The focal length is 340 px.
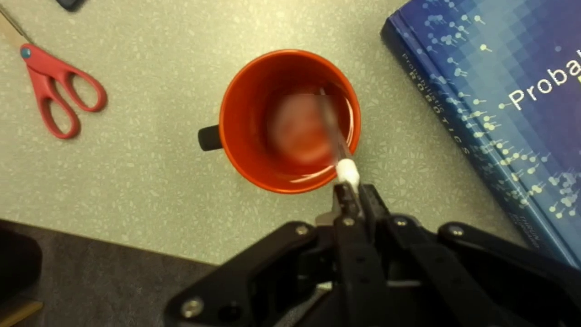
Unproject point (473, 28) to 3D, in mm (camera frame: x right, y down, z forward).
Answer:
(123, -90, 225)

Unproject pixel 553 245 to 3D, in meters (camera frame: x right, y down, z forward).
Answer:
(0.183, 0.057, 0.233)

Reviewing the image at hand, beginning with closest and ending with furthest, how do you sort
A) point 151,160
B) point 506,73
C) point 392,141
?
point 506,73 < point 392,141 < point 151,160

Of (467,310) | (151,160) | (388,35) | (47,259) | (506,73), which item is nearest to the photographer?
(467,310)

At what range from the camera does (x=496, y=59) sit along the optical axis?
225 mm

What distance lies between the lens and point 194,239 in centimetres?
32.1

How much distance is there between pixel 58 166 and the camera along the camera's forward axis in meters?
0.339

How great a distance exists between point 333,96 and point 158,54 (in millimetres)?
169

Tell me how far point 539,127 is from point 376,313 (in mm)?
218

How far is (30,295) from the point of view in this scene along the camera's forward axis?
1254 mm

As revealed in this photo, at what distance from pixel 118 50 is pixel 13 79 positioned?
121mm

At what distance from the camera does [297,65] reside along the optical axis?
0.710 feet

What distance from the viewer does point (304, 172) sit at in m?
0.257

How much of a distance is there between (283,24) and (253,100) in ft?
0.274

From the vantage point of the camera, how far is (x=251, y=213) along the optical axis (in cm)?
30.7

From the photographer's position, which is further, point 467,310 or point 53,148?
point 53,148

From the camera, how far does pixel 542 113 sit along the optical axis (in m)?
0.223

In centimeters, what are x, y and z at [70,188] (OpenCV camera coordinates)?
(-22.1, 2.5, 33.9)

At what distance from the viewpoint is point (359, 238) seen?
0.115 metres

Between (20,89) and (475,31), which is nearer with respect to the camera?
(475,31)

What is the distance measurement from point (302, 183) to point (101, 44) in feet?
0.791

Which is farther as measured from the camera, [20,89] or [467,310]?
[20,89]

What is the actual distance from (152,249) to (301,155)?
17.7cm
